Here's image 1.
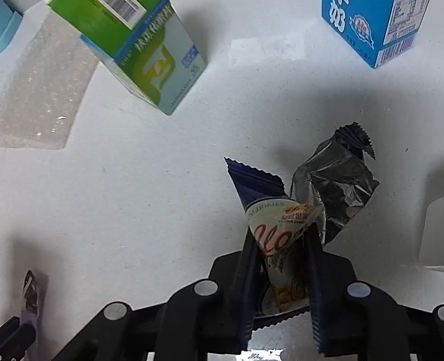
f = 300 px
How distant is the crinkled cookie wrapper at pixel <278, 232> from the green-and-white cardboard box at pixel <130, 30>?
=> approximately 12.4 centimeters
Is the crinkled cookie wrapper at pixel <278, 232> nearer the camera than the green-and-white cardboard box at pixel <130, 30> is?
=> yes
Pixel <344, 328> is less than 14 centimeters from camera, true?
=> yes
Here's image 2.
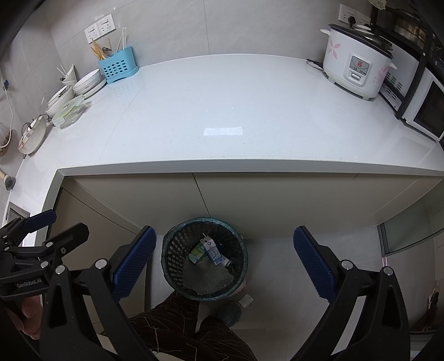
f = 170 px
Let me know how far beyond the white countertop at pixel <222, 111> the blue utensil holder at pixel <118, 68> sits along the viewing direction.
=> approximately 15.0 centimeters
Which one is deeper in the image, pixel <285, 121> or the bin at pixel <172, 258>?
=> the bin at pixel <172, 258>
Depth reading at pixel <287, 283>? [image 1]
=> approximately 9.7 centimeters
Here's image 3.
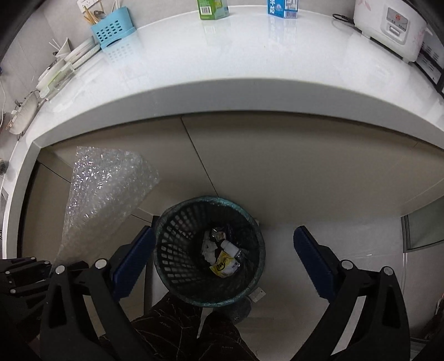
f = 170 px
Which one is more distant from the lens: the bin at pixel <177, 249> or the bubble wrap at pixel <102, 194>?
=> the bin
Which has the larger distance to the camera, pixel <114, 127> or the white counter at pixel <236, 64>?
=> pixel <114, 127>
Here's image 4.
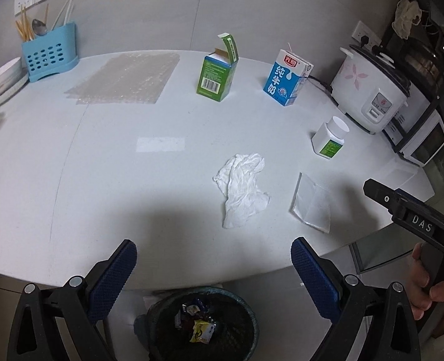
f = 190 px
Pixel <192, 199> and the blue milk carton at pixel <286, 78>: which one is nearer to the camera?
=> pixel <192, 199>
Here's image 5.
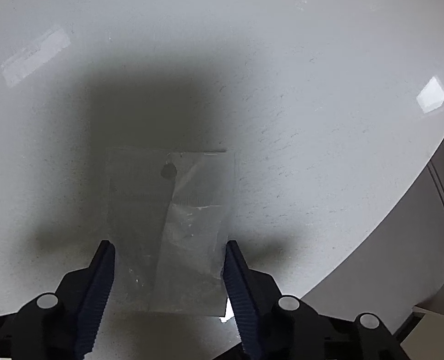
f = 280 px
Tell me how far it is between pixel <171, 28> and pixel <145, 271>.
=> approximately 13.3 centimeters
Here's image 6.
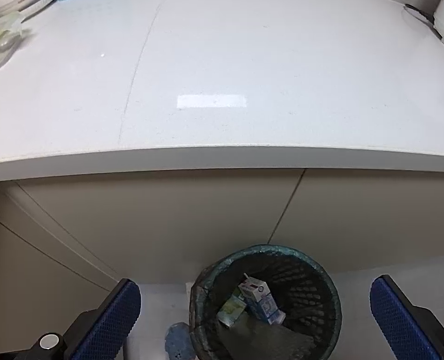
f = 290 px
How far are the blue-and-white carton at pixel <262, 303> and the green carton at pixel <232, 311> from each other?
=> approximately 8.9 centimeters
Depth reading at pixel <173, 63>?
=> approximately 33.3 centimeters
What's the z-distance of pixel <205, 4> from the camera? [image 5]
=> approximately 15.0 centimeters
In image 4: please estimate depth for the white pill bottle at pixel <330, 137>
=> approximately 27.0 centimeters
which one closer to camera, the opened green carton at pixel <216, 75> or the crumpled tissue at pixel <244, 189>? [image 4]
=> the crumpled tissue
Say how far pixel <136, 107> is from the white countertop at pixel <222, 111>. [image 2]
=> approximately 24.2 centimeters
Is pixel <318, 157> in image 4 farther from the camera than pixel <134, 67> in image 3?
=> yes
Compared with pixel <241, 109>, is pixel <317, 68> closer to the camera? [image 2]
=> no
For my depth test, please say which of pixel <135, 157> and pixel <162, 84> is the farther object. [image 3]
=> pixel <135, 157>
